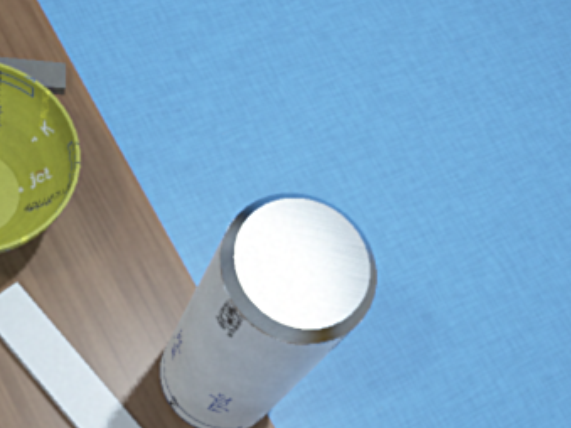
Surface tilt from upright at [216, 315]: 0°
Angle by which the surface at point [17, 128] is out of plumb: 37°
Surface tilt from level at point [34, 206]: 51°
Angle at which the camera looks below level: 60°
